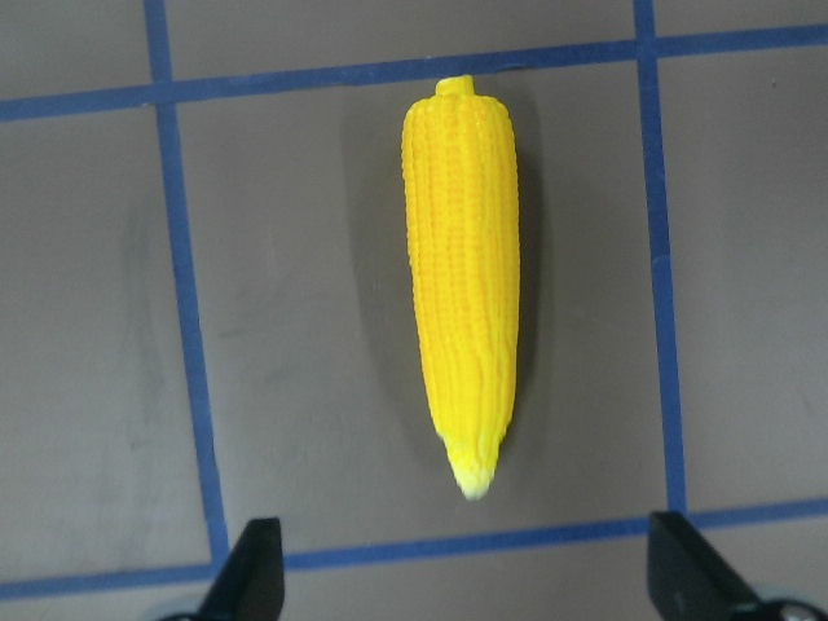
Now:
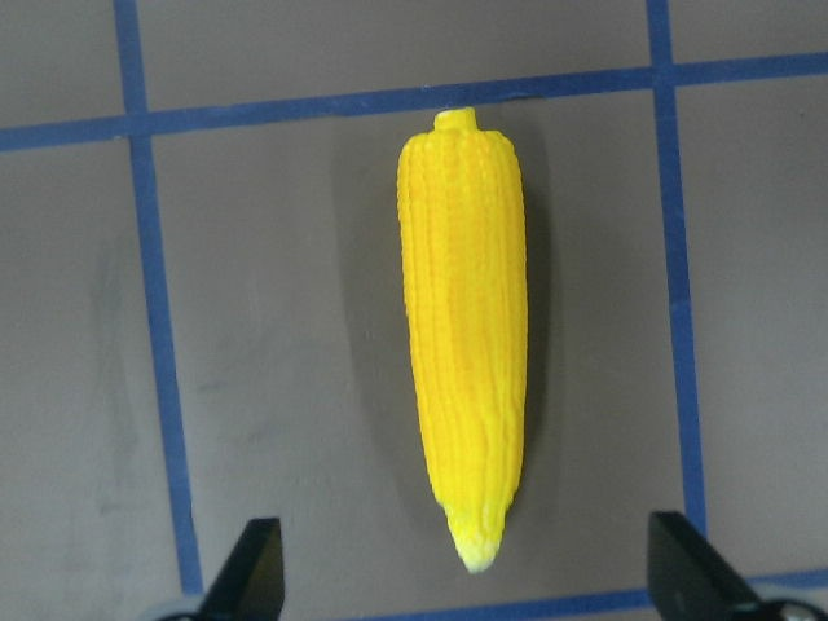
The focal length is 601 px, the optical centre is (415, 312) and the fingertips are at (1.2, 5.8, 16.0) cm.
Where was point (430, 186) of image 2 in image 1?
[431, 146]
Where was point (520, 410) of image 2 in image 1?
[513, 349]
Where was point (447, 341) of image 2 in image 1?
[446, 285]
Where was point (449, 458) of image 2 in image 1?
[448, 392]
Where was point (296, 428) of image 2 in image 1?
[309, 371]
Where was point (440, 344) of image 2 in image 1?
[440, 288]
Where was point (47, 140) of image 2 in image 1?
[80, 107]
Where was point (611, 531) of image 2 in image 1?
[596, 465]
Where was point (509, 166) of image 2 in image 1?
[503, 127]
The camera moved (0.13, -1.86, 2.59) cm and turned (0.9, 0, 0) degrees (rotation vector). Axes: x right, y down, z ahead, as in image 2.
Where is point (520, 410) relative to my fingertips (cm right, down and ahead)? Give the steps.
Match in image 1: (513, 349)
Lens distortion: small
Without the rotation = (513, 349) rotated by (-0.9, 0, 0) degrees = (513, 358)
Shift in y = 358 - 410 = -52 px
Pixels from centre = 358 - 312 = 46 px
Depth = (focal length * move down - pixels from centre * move ahead) / shift = (601 * (-1.86) - 46 * 2.59) / (-52) = (-1117.86 - 119.14) / (-52) = -1237 / (-52) = 23.8 cm
Right of the camera = (x - centre x) * depth / focal length = (520 - 415) * 23.8 / 601 = 4.2 cm
Down from the camera = (y - centre y) * depth / focal length = (410 - 312) * 23.8 / 601 = 3.9 cm
From the fingertips = (right, down, depth) - fingertips = (4.2, 3.9, 23.8) - (1.2, 5.8, 16.0) = (3.0, -1.9, 7.8) cm
Between the fingers? no
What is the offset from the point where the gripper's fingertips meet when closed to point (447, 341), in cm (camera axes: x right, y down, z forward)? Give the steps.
Match in image 1: (446, 285)
Lens distortion: small
Without the rotation = (446, 285) rotated by (-0.9, 0, 0) degrees = (446, 294)
Shift in y = 294 - 341 = -47 px
Pixels from centre = 294 - 312 = -18 px
Depth = (focal length * move down - pixels from centre * move ahead) / shift = (601 * (-1.86) - (-18) * 2.59) / (-47) = (-1117.86 - (-46.62)) / (-47) = -1071.24 / (-47) = 22.8 cm
Right of the camera = (x - centre x) * depth / focal length = (447 - 415) * 22.8 / 601 = 1.2 cm
Down from the camera = (y - centre y) * depth / focal length = (341 - 312) * 22.8 / 601 = 1.1 cm
From the fingertips = (right, down, depth) - fingertips = (1.2, 1.1, 22.8) - (1.2, 5.8, 16.0) = (0.0, -4.7, 6.8) cm
Between the fingers? no
